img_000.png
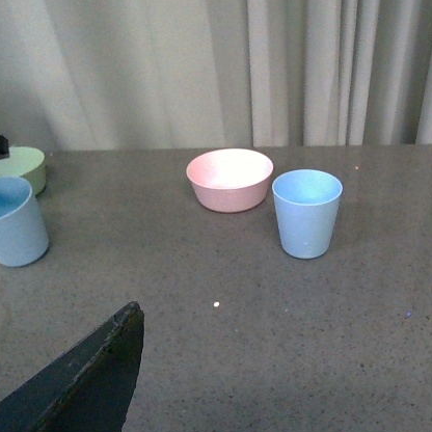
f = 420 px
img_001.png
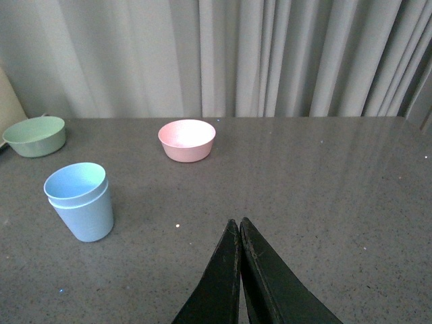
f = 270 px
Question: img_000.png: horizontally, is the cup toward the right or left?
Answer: right

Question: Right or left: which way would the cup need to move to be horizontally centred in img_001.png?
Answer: right

